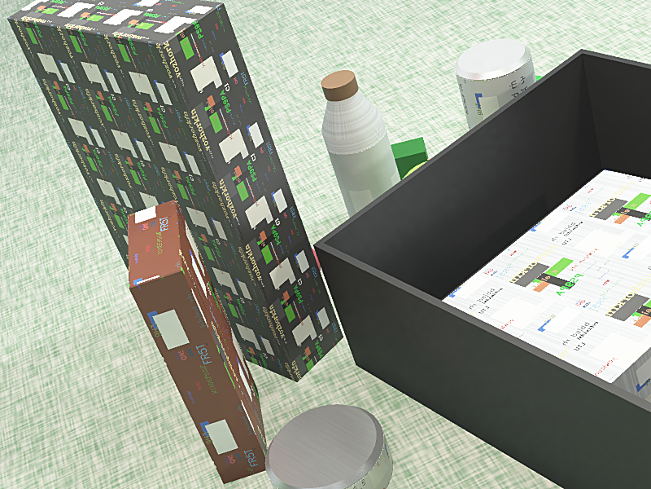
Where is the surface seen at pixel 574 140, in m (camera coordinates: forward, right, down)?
(0.971, 0.211, -0.088)

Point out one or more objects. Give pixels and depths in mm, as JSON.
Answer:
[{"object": "can", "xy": [330, 451], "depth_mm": 777}, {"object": "box", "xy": [578, 283], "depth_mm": 797}]

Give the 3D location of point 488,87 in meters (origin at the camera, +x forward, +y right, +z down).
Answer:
(0.961, 0.137, -0.132)

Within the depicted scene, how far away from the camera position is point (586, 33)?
122.1 centimetres

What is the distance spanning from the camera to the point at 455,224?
909 mm

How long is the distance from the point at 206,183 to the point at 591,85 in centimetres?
35.4

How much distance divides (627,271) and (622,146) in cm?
21.2

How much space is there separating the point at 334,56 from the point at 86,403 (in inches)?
22.46

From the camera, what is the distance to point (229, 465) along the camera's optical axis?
32.33 inches

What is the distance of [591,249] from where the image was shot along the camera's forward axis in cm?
82.6

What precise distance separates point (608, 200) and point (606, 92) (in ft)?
0.391

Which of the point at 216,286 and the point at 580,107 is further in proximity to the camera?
the point at 580,107

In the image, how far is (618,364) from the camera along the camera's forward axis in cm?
71.2

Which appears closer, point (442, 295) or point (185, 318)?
point (185, 318)

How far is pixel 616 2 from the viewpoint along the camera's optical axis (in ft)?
4.131

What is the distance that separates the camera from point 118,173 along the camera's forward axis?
887 mm

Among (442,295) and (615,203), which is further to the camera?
(442,295)

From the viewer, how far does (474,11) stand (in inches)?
52.72
